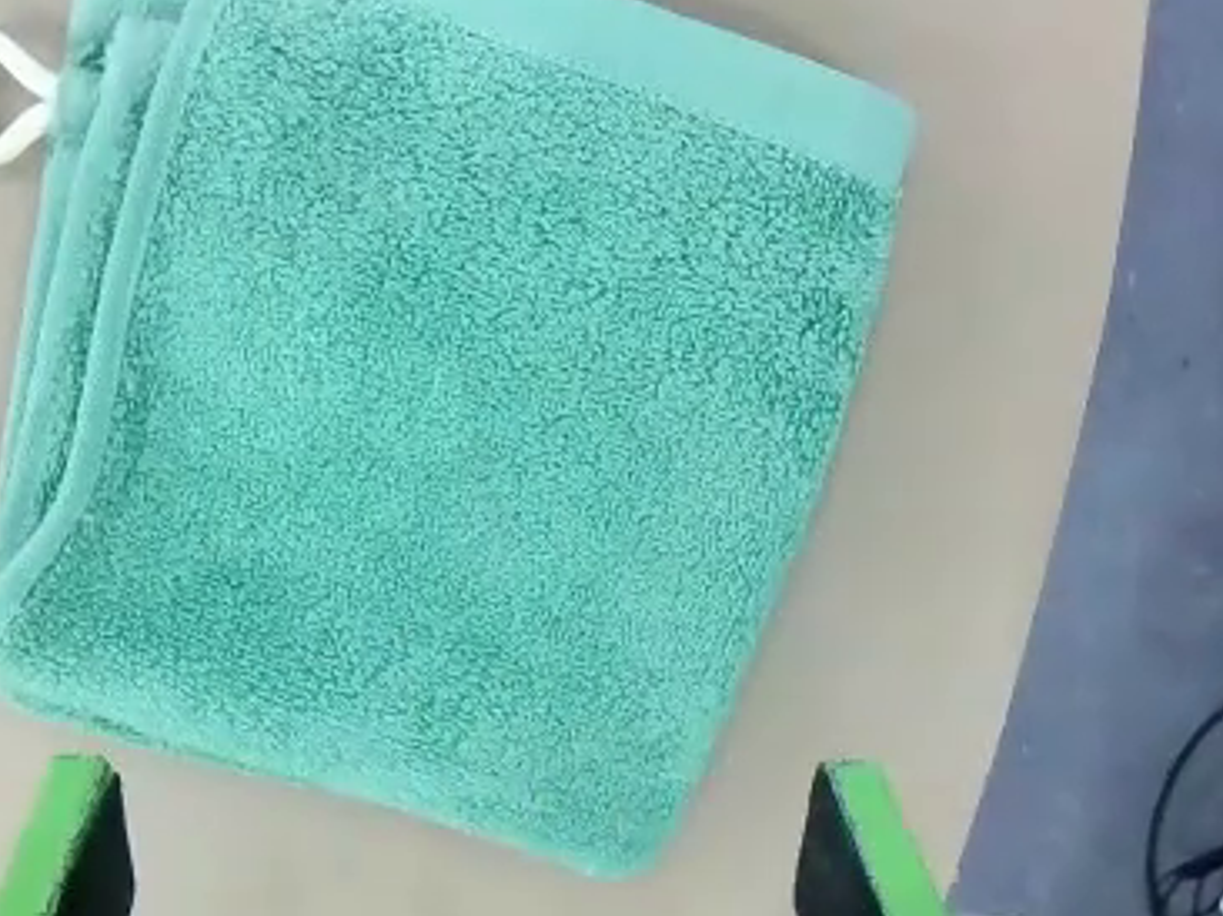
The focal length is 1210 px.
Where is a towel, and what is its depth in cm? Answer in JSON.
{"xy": [442, 469], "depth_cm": 24.8}
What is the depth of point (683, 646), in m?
0.256
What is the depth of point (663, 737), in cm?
26.1
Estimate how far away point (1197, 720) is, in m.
1.265
